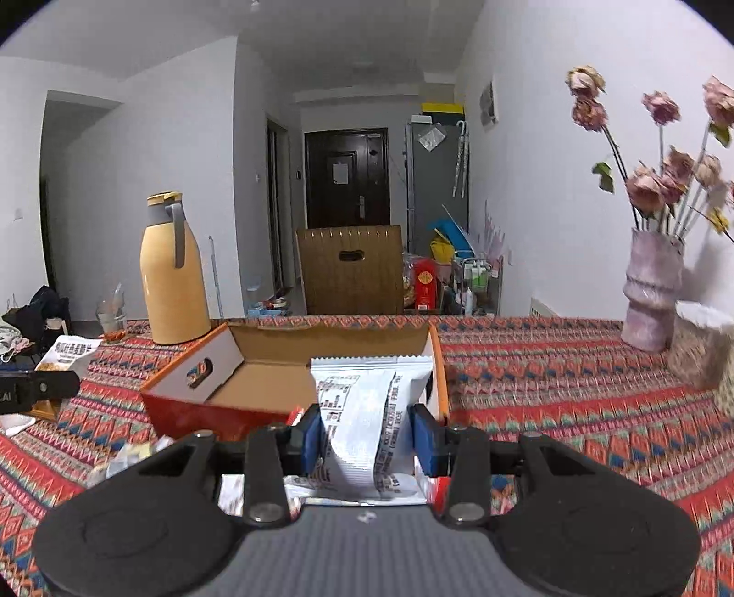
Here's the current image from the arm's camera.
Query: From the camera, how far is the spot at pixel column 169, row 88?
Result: 2134 mm or so.
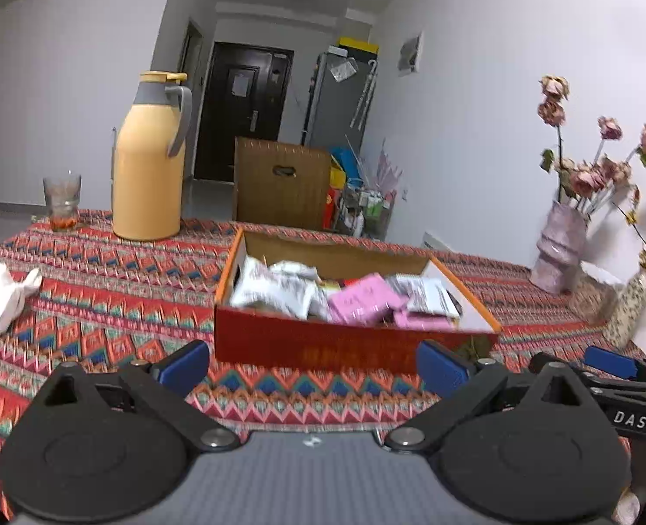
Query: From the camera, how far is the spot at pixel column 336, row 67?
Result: 2675 mm or so.
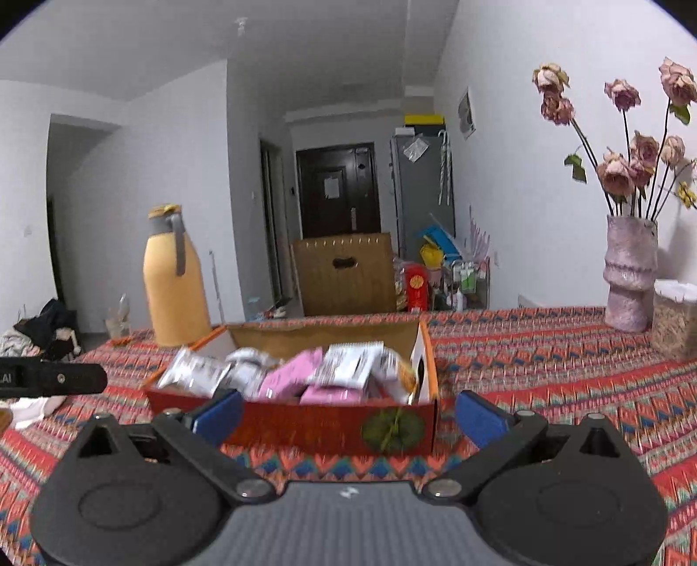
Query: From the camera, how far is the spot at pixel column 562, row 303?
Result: 1035 mm or so.
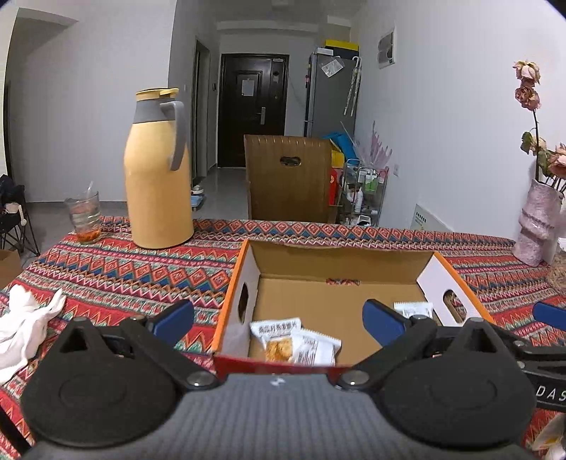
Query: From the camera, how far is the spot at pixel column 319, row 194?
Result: 1168 mm or so.
